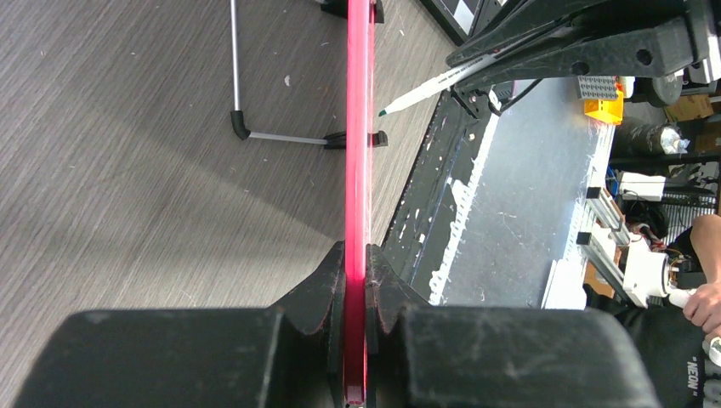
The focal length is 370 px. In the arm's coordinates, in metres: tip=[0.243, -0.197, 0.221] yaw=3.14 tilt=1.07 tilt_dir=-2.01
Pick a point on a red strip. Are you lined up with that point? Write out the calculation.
Red strip: pixel (361, 42)
Going straight down, the gripper lands at: (208, 235)
Offset right in the picture ≈ -0.028 m (measured in the arm's xy plane; from this camera angle, the point appears right of the landing spot)
Offset up in the picture ≈ 0.062 m
Picture right, in the arm's axes = (cos(yaw), sin(yaw)) = (cos(3.14), sin(3.14)) = (-1.000, 0.002)
Picture up, in the arm's axes = (-sin(yaw), cos(yaw)) = (-0.002, -1.000)
Move = offset right · picture right + offset up · picture up = -0.028 · (-1.000, 0.002) + 0.062 · (-0.002, -1.000) = (0.028, -0.062) m
Target = tip + move = (0.243, -0.197) + (0.028, -0.062) = (0.271, -0.259) m
Length of the move = √(0.028² + (-0.062)²) = 0.068 m
Lined up (within 0.02 m)? 0.068 ≥ 0.02, so no
